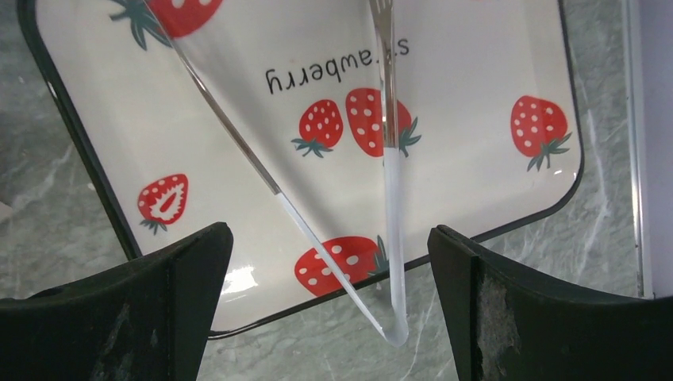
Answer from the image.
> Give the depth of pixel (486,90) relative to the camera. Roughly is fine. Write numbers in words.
Twenty-seven centimetres
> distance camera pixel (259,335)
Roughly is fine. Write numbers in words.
Twenty-seven centimetres
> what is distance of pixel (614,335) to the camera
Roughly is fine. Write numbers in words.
Five centimetres
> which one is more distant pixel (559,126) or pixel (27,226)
Pixel (559,126)
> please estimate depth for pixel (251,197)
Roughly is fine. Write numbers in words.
Twenty-five centimetres
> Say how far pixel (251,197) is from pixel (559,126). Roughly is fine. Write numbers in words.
Twenty-six centimetres
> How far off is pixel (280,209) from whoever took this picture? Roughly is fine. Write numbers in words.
Twenty-six centimetres
